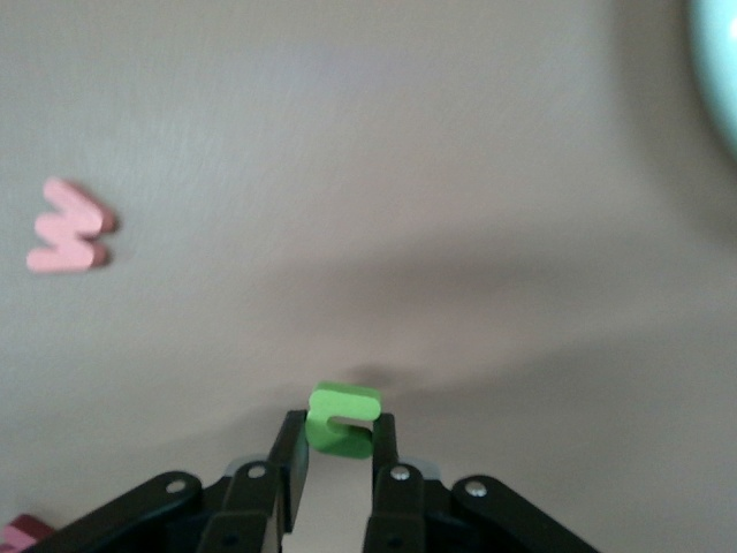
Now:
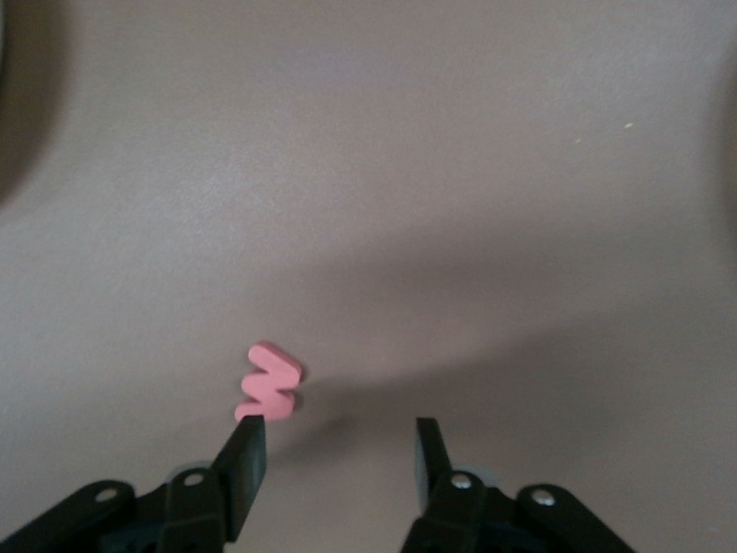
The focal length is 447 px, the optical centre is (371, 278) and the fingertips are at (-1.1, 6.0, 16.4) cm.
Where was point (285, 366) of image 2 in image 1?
[84, 210]
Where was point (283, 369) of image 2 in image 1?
[83, 213]
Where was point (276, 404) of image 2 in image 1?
[73, 253]
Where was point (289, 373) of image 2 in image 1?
[90, 220]
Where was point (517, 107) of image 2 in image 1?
out of view
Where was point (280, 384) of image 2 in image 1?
[78, 229]
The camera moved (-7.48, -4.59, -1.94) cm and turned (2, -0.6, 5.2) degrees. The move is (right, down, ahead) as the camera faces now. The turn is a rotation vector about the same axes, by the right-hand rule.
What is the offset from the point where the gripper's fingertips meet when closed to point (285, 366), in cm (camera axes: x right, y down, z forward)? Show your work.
Match in image 1: (84, 210)
Lens distortion: small
With the camera's turn undone = (84, 210) rotated by (-2, 0.6, -5.2) degrees = (87, 252)
Disparity in x = 87 - 285 = -198 px
Pixels from centre = 87 - 371 = -284 px
Depth = (focal length · move right - pixels from centre · move ahead) / disparity = (447 · (-7.48) - (-284) · (-1.94)) / (-198) = (-3343.56 - 550.96) / (-198) = -3894.52 / (-198) = 19.7 cm
Right of the camera = (x - centre x) · depth / focal length = (285 - 371) · 19.7 / 447 = -3.8 cm
Down from the camera = (y - centre y) · depth / focal length = (366 - 278) · 19.7 / 447 = 3.9 cm
Offset = (right, down, depth) - fingertips = (-3.8, 3.9, 19.7) - (-1.1, 6.0, 16.4) = (-2.7, -2.1, 3.3) cm
Would closing now pinch that exact spot? no
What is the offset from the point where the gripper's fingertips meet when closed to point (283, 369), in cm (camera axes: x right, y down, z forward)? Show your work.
Match in image 1: (83, 213)
Lens distortion: small
With the camera's turn undone = (83, 213) rotated by (-2, 0.6, -5.2) degrees = (87, 255)
Disparity in x = 87 - 283 = -196 px
Pixels from centre = 87 - 371 = -284 px
Depth = (focal length · move right - pixels from centre · move ahead) / disparity = (447 · (-7.48) - (-284) · (-1.94)) / (-196) = (-3343.56 - 550.96) / (-196) = -3894.52 / (-196) = 19.9 cm
Right of the camera = (x - centre x) · depth / focal length = (283 - 371) · 19.9 / 447 = -3.9 cm
Down from the camera = (y - centre y) · depth / focal length = (369 - 278) · 19.9 / 447 = 4.1 cm
Offset = (right, down, depth) - fingertips = (-3.9, 4.1, 19.9) - (-1.1, 6.0, 16.4) = (-2.8, -1.9, 3.5) cm
Would closing now pinch that exact spot? no
